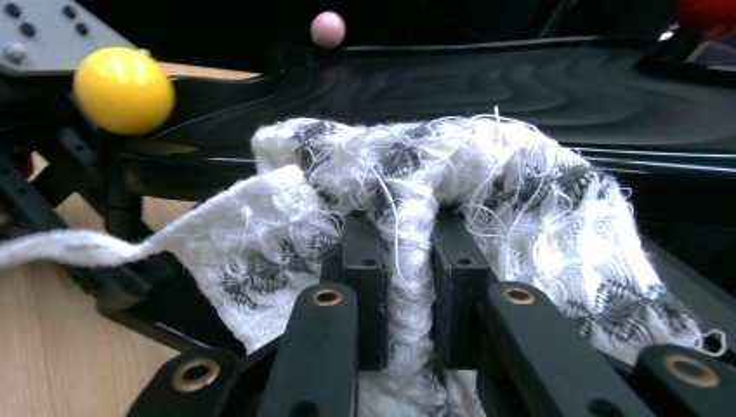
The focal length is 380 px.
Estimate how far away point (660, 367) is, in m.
0.054
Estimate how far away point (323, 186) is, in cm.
9.7
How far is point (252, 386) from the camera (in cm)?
6.2
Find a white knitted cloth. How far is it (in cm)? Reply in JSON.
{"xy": [545, 209], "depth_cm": 9.6}
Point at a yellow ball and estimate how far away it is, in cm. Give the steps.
Location: (124, 89)
Edges: (93, 121), (153, 60)
Size in the image = sqrt((153 - 93)^2 + (121 - 60)^2) = 86 px
Physical size ≈ 3.3 cm
Distance from the camera = focal length * physical size / size in the image = 380 * 3.3 / 86 = 14.6 cm
